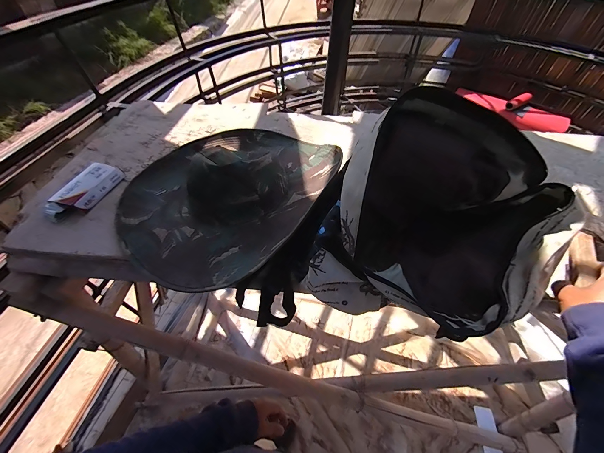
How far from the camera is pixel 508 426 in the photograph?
1145 mm

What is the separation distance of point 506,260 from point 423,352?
1232 mm

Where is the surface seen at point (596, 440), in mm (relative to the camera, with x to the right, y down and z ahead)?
(291, 212, 261)

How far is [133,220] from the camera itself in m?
0.498

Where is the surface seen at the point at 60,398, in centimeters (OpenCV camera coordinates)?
(-175.3, 125.0, 192.3)

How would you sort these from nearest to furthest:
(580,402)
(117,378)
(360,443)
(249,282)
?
(580,402) < (249,282) < (360,443) < (117,378)

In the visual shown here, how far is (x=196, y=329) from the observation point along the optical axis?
56.52 inches

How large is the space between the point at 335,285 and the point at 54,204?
540 mm

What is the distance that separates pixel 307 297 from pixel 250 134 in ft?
3.563

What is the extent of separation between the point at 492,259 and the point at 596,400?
16.8 cm

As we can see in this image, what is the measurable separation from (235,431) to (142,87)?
1568 mm

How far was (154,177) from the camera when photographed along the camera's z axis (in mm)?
573

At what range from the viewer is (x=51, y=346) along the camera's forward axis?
1061 millimetres

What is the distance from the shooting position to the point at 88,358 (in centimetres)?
200.7

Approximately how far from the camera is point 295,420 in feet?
3.886

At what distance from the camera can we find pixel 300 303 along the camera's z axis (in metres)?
1.523

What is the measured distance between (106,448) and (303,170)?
1.842 feet

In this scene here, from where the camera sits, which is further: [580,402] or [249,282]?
[249,282]

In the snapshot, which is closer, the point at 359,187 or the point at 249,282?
the point at 359,187

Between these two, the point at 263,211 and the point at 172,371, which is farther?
the point at 172,371

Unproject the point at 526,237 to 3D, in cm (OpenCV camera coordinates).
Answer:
(31.1, 1.6, 36.7)

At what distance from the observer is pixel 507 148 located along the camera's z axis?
30.8cm

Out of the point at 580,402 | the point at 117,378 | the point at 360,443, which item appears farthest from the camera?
the point at 117,378
